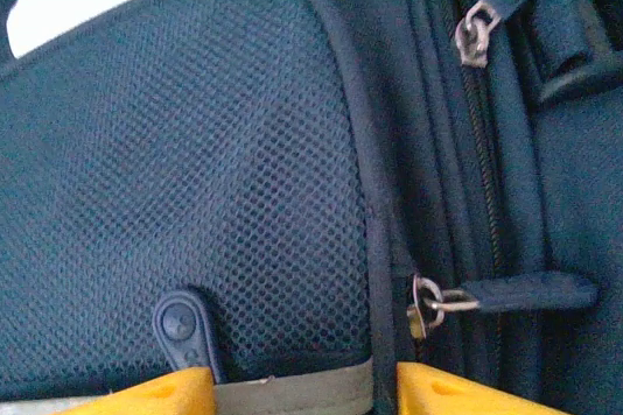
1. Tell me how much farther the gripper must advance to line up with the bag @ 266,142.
0.028 m
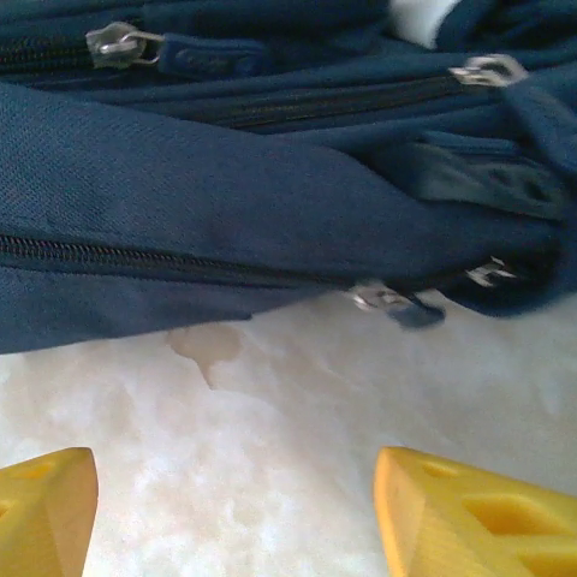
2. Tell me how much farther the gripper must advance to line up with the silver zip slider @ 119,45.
0.059 m
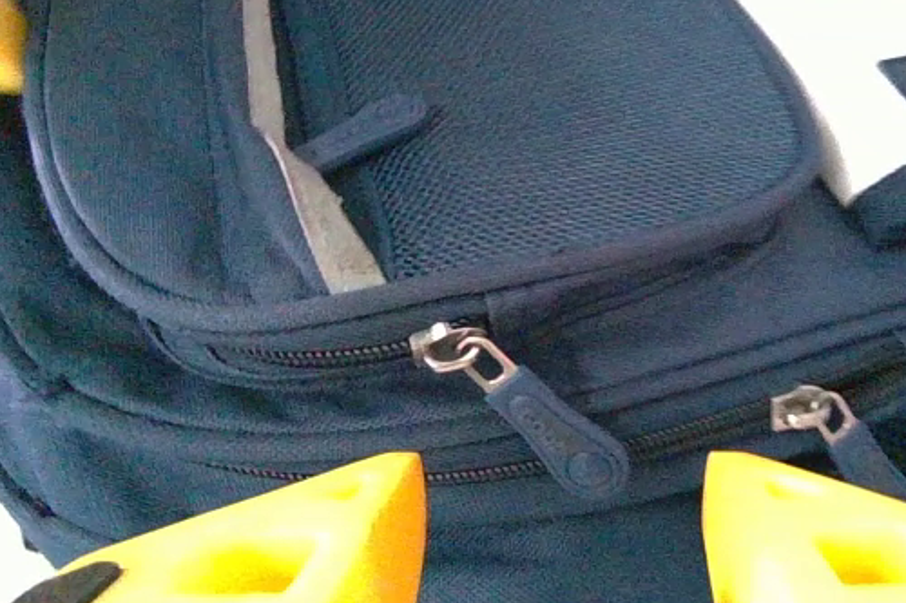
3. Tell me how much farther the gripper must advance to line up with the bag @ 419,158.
0.071 m
